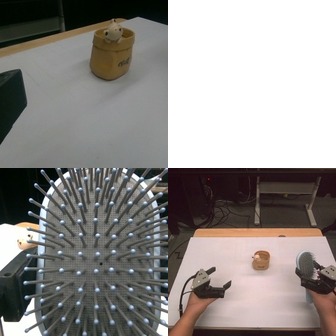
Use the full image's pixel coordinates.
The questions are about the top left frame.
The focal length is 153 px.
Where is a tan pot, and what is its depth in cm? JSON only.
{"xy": [112, 55], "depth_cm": 25.8}
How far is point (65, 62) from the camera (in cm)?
33.9
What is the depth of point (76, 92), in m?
0.261
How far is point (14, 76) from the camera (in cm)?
7.7
